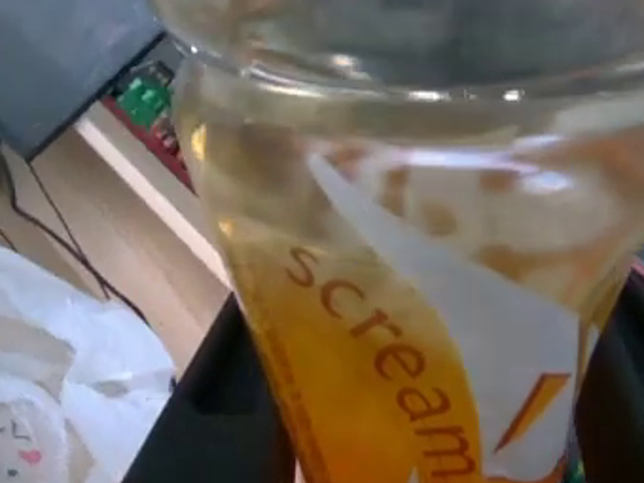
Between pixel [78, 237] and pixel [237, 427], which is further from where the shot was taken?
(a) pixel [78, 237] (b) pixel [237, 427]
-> a
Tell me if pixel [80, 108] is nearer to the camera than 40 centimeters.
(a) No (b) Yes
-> a
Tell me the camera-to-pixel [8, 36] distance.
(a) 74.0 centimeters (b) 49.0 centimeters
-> a
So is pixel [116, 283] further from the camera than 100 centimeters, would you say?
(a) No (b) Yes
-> a
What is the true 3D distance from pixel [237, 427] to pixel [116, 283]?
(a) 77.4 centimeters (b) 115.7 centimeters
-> a
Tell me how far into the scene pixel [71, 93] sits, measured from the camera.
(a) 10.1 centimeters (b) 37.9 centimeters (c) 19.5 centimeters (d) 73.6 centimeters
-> d
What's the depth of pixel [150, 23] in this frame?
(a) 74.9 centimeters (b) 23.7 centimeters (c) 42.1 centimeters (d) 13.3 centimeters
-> a
